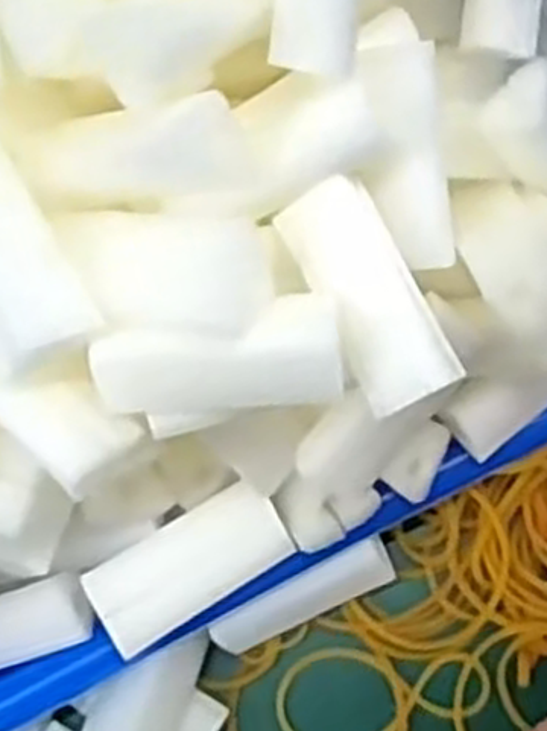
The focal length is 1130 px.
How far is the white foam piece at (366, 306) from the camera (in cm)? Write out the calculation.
Edges: (314, 186), (425, 399)
Actual size ≈ 4.6 cm
Apparent size = √((425 − 314)² + (399 − 186)²) = 240 px
Distance = focal length × actual size / apparent size = 1130 × 4.6 / 240 = 21.7 cm
